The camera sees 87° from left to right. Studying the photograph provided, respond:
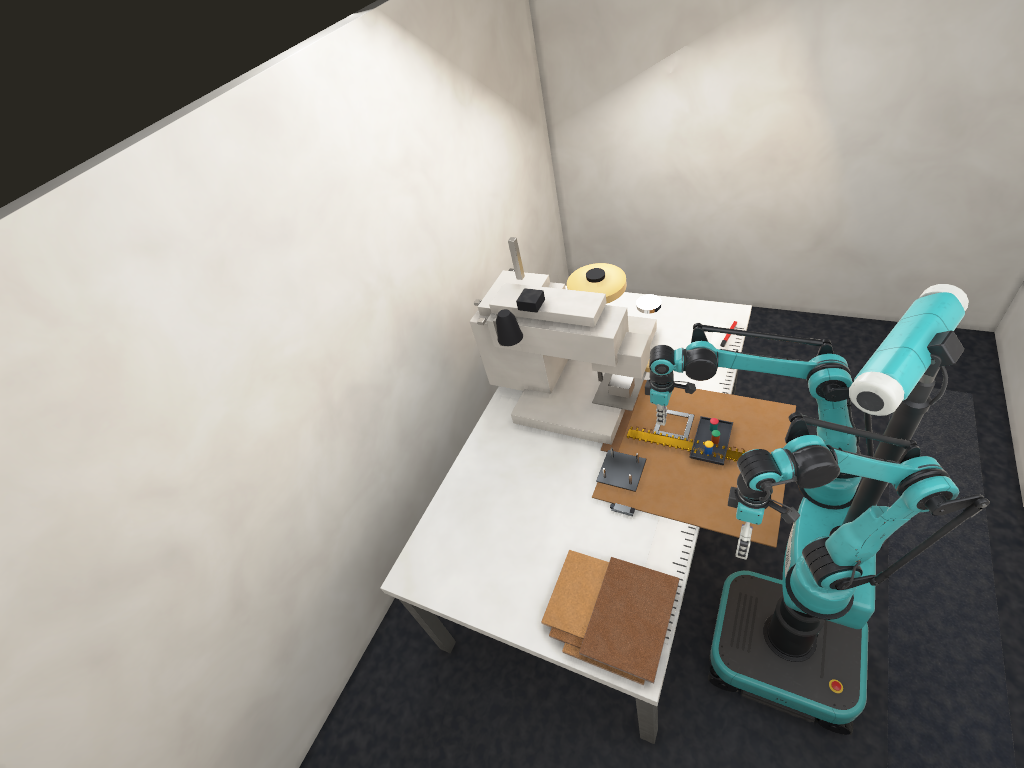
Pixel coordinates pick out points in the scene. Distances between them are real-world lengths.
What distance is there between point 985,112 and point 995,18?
41.5cm

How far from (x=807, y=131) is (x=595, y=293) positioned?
1781 mm

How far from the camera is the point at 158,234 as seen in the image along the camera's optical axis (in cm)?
151.4

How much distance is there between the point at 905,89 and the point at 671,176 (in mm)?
1231

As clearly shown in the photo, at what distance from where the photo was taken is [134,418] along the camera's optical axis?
1.542m

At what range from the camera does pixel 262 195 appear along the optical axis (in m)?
1.786

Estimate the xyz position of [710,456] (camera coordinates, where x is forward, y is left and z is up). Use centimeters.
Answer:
(227.0, -82.7, -30.2)

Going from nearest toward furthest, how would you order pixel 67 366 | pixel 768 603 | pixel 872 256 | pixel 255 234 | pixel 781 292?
pixel 67 366 → pixel 255 234 → pixel 768 603 → pixel 872 256 → pixel 781 292

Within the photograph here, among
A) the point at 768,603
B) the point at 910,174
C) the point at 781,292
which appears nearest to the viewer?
the point at 768,603

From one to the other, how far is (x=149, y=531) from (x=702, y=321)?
2542 millimetres

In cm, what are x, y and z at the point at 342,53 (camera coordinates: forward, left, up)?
(197.9, 61.6, 120.1)

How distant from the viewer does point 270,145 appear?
5.841 feet

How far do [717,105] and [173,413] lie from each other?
3.116 m

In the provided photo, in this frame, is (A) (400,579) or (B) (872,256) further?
(B) (872,256)

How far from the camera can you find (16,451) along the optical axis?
4.291 ft

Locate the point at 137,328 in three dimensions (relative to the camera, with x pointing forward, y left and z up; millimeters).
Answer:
(1508, 1037, 154)

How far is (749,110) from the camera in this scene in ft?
10.004

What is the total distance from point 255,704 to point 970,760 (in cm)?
273.5

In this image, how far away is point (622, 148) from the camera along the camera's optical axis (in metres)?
3.502

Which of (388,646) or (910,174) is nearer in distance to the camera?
(388,646)

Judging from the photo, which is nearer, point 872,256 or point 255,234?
point 255,234

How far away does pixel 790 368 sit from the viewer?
1444 mm

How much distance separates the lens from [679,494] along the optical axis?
218.6cm
